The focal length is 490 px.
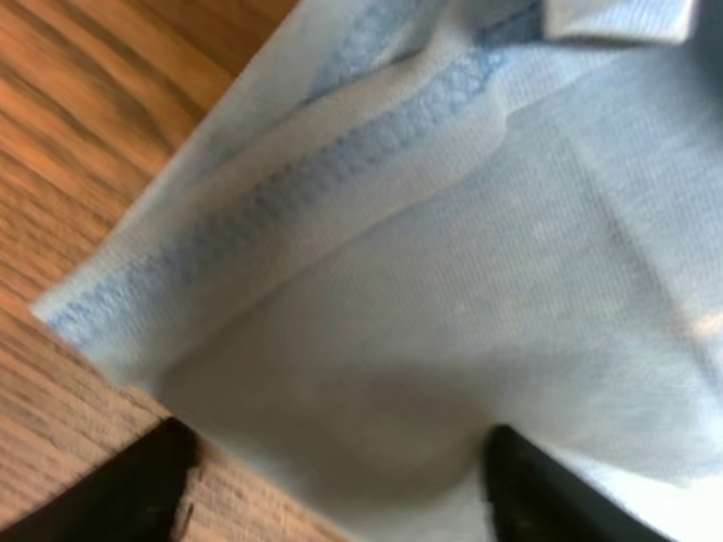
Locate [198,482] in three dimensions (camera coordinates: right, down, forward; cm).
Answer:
(-3.3, 4.3, 9.7)

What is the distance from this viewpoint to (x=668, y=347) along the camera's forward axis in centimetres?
9.6

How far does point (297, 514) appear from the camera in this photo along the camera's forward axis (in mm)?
100

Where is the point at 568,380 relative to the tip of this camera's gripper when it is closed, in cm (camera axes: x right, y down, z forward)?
(4.5, -1.3, 0.1)

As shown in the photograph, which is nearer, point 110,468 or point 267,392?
point 110,468

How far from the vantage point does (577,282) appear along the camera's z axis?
9.2cm

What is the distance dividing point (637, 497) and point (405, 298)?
67 millimetres

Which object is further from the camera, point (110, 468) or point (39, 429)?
point (39, 429)

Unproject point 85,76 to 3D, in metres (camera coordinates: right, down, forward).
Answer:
(-0.047, -0.033, 0.081)

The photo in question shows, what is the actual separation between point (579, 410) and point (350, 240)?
0.186 feet

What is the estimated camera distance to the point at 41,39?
79 millimetres

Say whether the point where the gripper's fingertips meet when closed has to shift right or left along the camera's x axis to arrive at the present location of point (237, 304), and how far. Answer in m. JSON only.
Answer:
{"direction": "left", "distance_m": 0.018}

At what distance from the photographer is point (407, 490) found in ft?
0.326

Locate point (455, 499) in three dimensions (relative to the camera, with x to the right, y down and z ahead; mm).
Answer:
(19, 47, 101)

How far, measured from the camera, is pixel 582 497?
66mm

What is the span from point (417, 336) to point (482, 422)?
2.3cm

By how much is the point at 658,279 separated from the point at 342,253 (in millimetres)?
59

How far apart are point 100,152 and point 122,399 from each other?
0.154 ft

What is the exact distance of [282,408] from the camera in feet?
0.308

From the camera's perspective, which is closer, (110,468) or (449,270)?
(110,468)

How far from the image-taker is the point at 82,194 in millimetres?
85

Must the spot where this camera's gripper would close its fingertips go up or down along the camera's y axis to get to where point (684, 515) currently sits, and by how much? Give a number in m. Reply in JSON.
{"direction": "down", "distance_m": 0.018}

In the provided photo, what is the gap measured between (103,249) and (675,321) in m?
0.107

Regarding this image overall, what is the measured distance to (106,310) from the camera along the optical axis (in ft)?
0.285

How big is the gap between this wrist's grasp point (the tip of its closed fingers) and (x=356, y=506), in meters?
0.015
